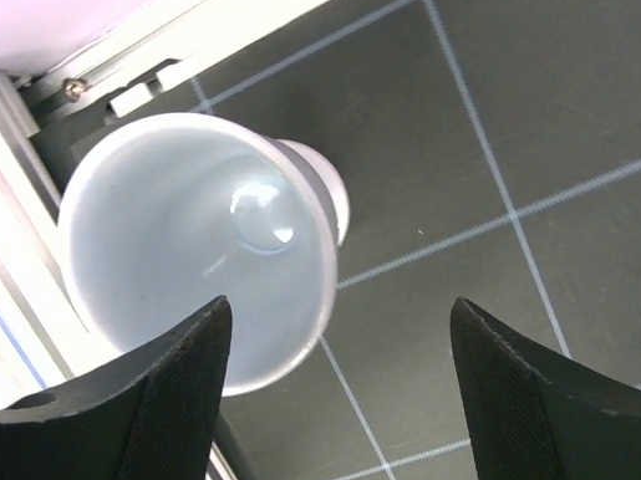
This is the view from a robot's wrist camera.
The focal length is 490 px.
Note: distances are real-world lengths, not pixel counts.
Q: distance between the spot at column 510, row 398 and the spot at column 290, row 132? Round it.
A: 6 in
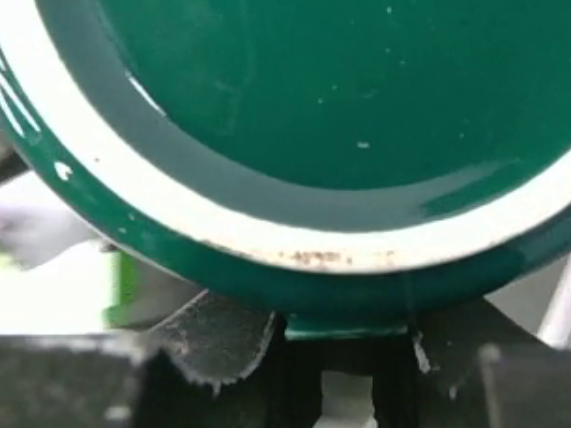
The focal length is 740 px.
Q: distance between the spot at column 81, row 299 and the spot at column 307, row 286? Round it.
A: 16 in
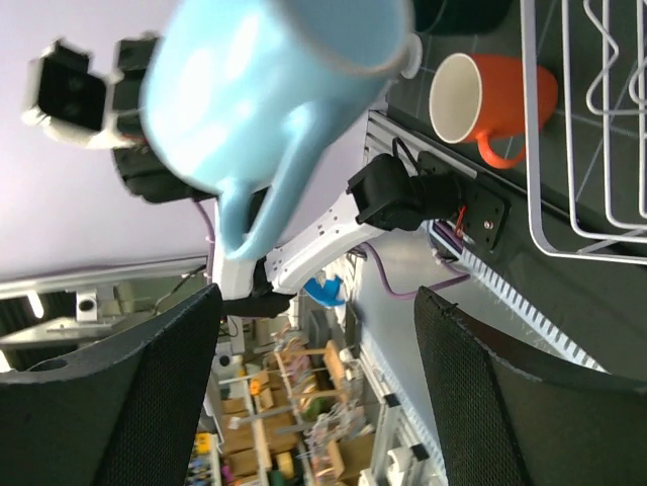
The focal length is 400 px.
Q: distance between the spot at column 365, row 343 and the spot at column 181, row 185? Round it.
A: 27 in
